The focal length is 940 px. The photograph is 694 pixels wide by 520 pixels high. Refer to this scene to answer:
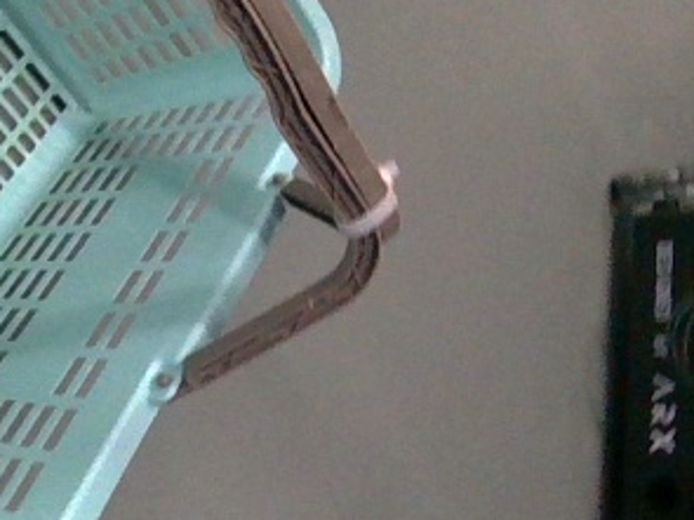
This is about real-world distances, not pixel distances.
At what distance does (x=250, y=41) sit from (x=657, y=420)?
3.716 feet

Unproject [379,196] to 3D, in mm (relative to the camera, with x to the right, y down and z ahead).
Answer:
(13, -26, 393)

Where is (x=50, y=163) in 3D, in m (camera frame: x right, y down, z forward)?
(-0.199, -0.065, 0.620)

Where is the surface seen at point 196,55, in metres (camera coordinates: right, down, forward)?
(-0.096, -0.130, 0.594)

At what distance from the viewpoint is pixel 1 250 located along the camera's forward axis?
57.8cm

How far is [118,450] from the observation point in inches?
16.43

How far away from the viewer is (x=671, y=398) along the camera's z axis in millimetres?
1330

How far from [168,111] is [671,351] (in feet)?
3.156

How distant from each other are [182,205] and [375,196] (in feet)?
0.572

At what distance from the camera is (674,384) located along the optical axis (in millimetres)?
1335

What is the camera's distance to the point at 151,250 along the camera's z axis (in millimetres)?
512

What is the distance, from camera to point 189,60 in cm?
59.8

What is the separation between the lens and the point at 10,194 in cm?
59.7

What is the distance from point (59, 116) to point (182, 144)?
0.112 meters

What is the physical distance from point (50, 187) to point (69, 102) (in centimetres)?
6.7

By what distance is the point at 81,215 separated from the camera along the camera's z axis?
1.874ft

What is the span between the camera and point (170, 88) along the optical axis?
0.615 m
